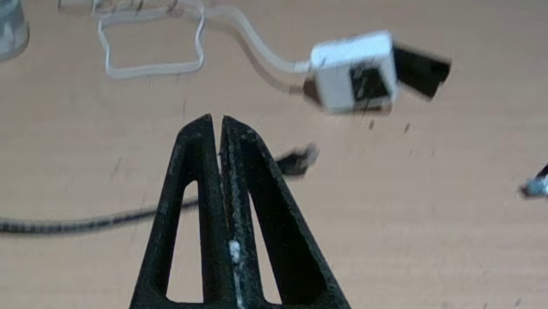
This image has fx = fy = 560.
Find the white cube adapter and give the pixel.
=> (355, 72)
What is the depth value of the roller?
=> Not in frame.
